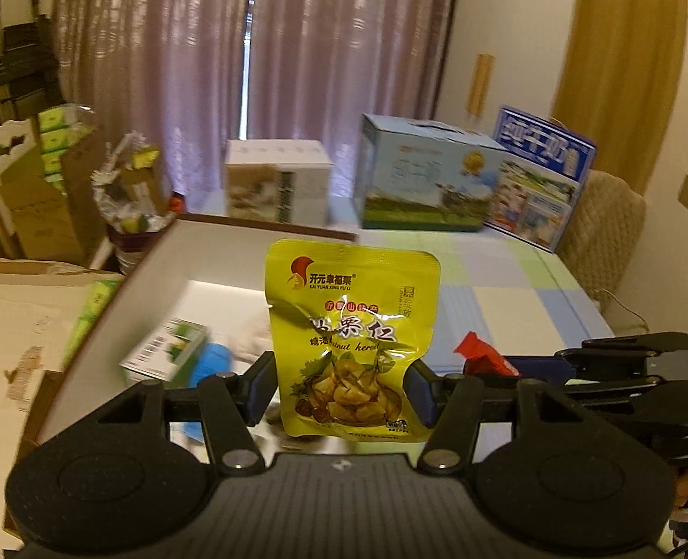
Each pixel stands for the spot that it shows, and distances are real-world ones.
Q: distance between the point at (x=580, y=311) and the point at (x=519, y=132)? 38.6 centimetres.
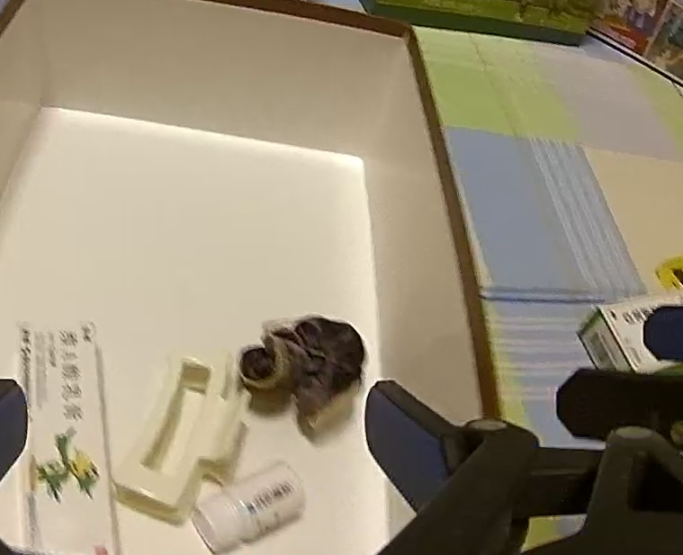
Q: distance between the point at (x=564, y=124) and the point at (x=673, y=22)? 26.5 centimetres.
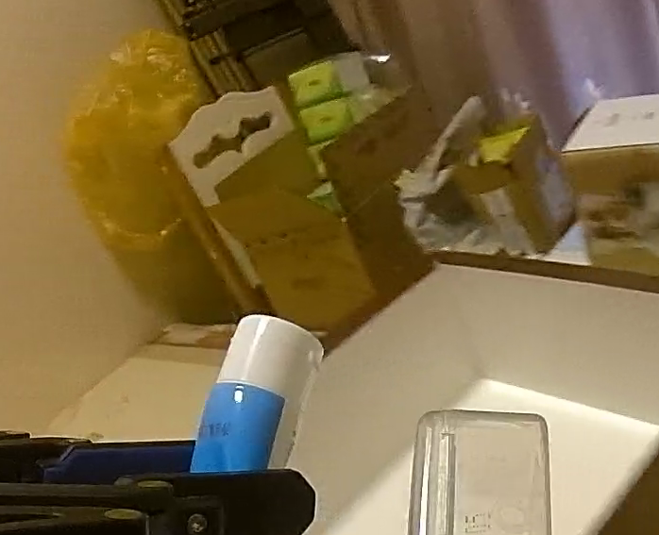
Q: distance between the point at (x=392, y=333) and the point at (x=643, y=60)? 126.2 centimetres.
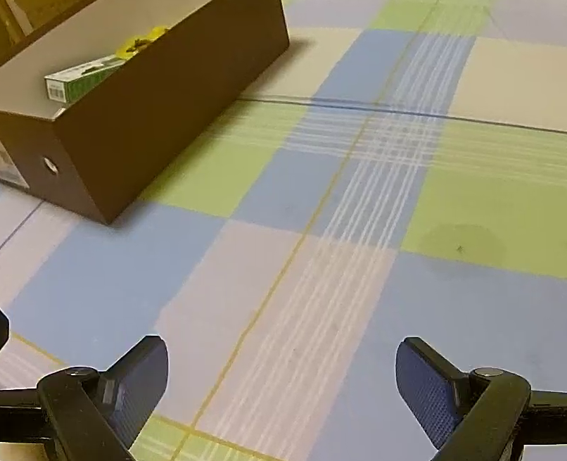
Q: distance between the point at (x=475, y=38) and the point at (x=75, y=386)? 61.1 centimetres.
